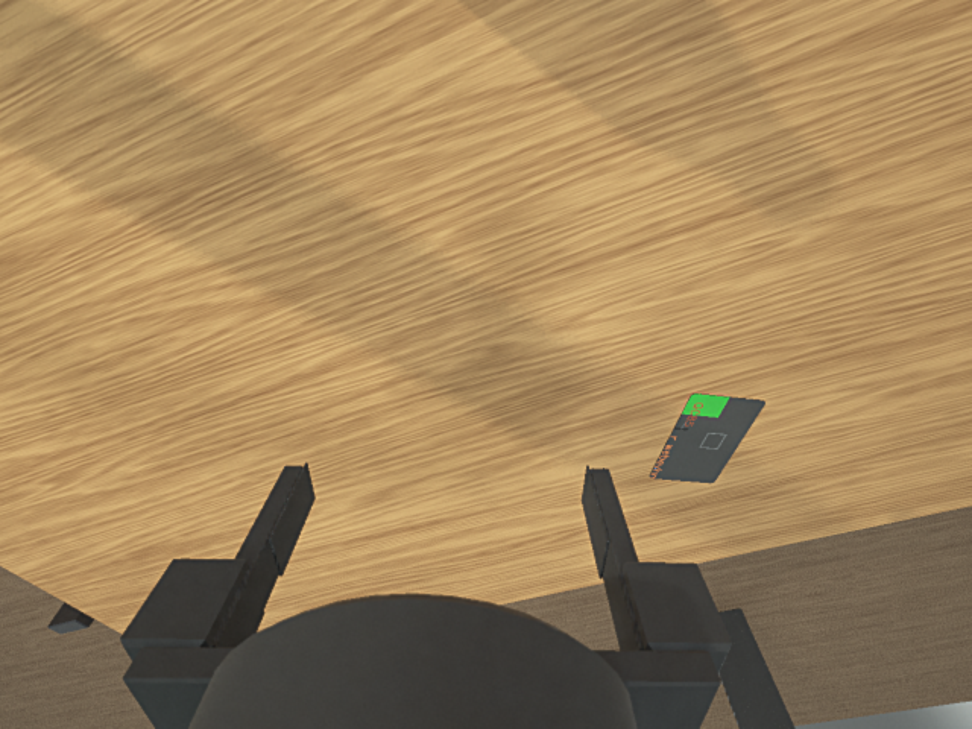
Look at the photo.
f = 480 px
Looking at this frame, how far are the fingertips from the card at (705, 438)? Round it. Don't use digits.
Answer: twenty-seven centimetres
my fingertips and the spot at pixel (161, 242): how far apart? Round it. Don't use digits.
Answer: twenty-two centimetres
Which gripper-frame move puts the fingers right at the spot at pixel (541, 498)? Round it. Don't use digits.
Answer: five centimetres right, nineteen centimetres down, eighteen centimetres forward
